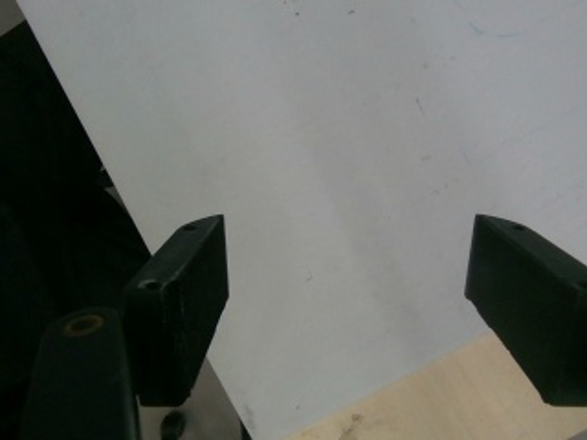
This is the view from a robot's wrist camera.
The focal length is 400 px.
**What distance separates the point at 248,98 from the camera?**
The camera is 309 millimeters from the point at 248,98.

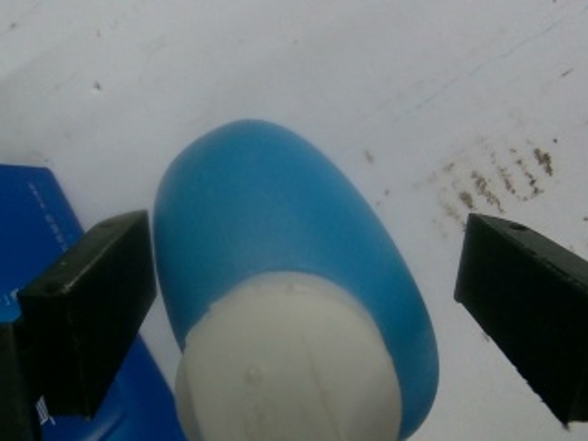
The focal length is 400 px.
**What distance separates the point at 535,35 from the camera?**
The camera is 224 millimeters from the point at 535,35.

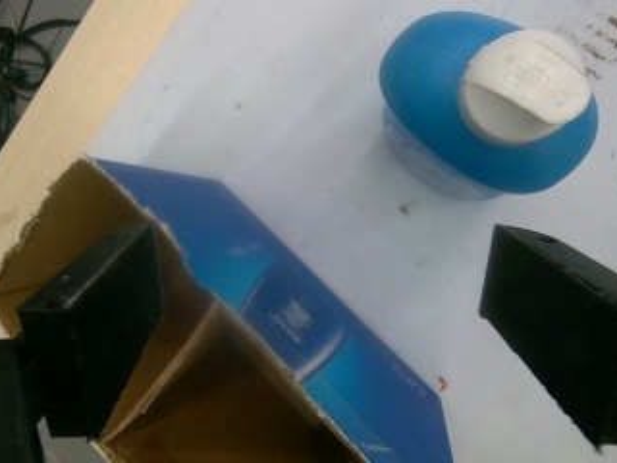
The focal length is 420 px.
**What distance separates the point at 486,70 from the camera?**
The camera is 126 millimeters from the point at 486,70.

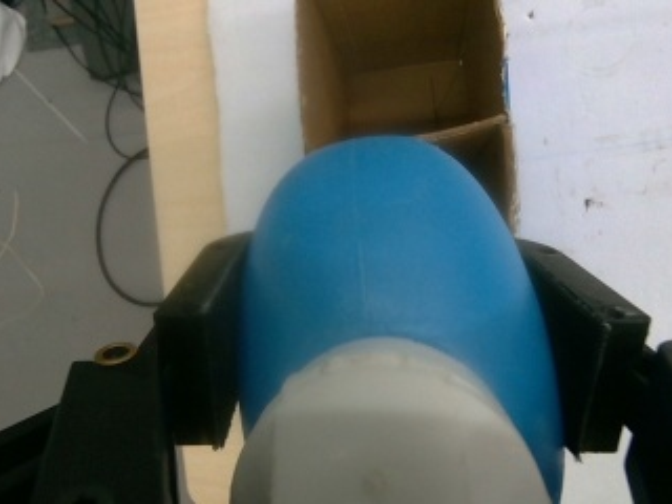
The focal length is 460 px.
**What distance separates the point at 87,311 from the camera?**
The camera is 1218 millimeters from the point at 87,311.

